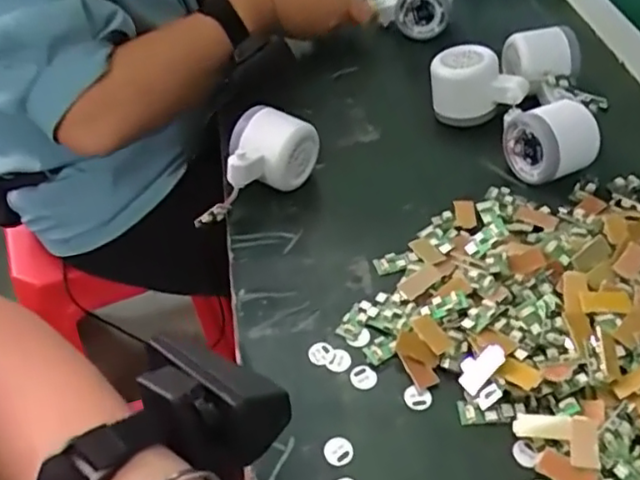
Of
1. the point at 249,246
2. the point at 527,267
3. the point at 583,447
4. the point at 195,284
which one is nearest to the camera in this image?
the point at 583,447

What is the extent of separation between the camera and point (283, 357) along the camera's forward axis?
41.8 cm

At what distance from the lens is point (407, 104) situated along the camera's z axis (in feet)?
2.055

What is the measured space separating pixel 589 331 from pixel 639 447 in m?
0.074

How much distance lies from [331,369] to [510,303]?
0.129 meters

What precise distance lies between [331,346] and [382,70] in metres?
0.363

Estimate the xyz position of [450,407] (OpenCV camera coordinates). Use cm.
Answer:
(8.1, 10.4, 39.3)

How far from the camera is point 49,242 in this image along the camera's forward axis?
79.4 cm

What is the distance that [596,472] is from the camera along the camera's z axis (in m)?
0.349

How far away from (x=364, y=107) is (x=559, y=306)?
29.0 cm

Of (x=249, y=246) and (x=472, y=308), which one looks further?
(x=249, y=246)

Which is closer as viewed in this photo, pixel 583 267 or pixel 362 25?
pixel 583 267

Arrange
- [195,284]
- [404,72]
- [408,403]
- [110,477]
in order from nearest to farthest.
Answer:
[110,477] < [408,403] < [404,72] < [195,284]

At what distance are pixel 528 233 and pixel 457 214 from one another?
0.187 ft

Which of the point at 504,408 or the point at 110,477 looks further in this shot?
the point at 504,408

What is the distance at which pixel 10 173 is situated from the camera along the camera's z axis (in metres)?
0.752

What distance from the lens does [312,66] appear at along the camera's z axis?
636 millimetres

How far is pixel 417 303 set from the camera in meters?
0.439

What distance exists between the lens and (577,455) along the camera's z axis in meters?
0.355

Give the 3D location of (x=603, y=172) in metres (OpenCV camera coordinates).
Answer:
(0.240, -0.057, 0.535)

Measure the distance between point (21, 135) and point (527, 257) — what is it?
53.9 centimetres

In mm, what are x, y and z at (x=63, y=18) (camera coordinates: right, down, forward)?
(-209, -181, 517)

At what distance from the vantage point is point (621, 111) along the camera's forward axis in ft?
1.951
